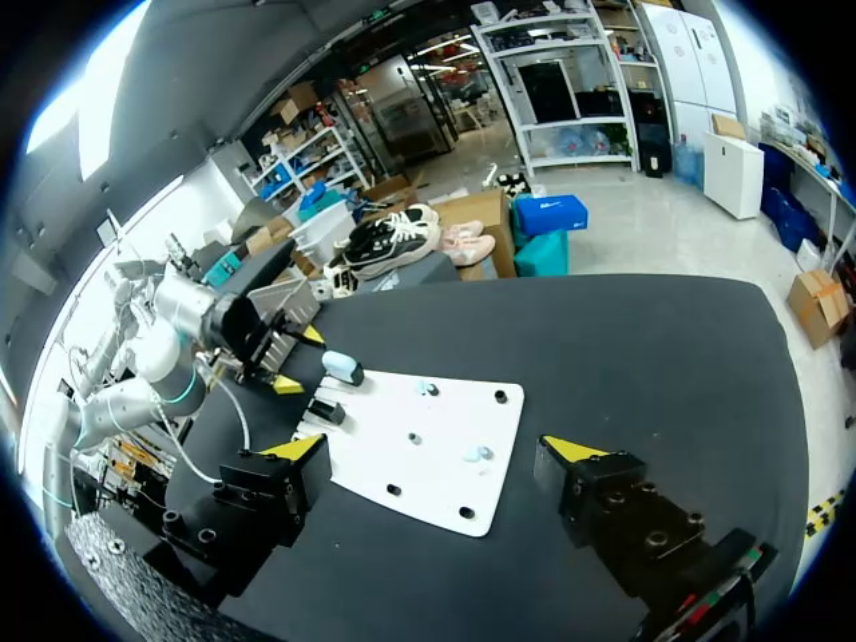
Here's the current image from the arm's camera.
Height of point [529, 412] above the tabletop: 0.0 centimeters.
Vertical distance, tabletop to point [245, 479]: 22.1 centimeters.
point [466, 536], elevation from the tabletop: 0.0 centimeters.
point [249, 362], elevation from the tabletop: 11.4 centimeters.
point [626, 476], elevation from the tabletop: 18.1 centimeters.
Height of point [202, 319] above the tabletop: 20.1 centimeters.
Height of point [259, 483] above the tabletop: 21.9 centimeters.
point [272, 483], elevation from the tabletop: 21.8 centimeters.
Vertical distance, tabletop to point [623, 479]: 18.1 centimeters.
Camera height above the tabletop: 26.6 centimeters.
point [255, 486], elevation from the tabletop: 21.9 centimeters.
